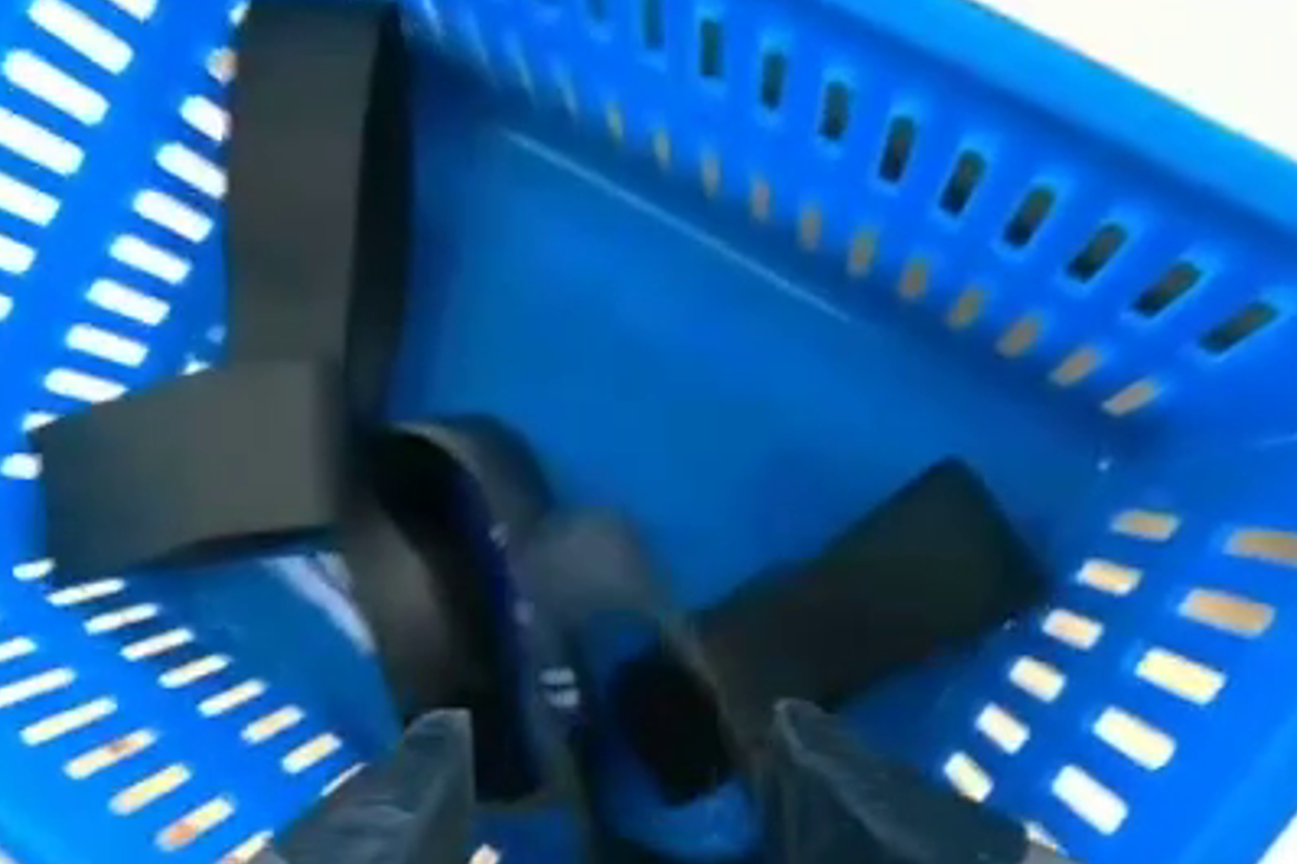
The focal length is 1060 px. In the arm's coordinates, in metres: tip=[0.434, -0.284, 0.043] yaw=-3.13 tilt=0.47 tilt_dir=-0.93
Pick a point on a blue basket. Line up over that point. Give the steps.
Blue basket: at (839, 246)
Going straight down, the gripper lands at: (667, 726)
Offset right in the picture ≈ 0.021 m
Offset up in the picture ≈ 0.058 m
Picture right, in the arm's axes = (cos(yaw), sin(yaw)) = (cos(-3.13), sin(-3.13)) = (-1.000, -0.012)
Picture up, in the arm's axes = (-sin(yaw), cos(yaw)) = (0.012, -1.000)
Move = offset right * picture right + offset up * picture up = 0.021 * (-1.000, -0.012) + 0.058 * (0.012, -1.000) = (-0.020, -0.058) m
Target = tip + move = (0.434, -0.284) + (-0.020, -0.058) = (0.414, -0.342) m
Distance to move = sqrt((-0.020)^2 + (-0.058)^2) = 0.061 m
Lined up already (within 0.02 m)? 0.061 >= 0.02, so no
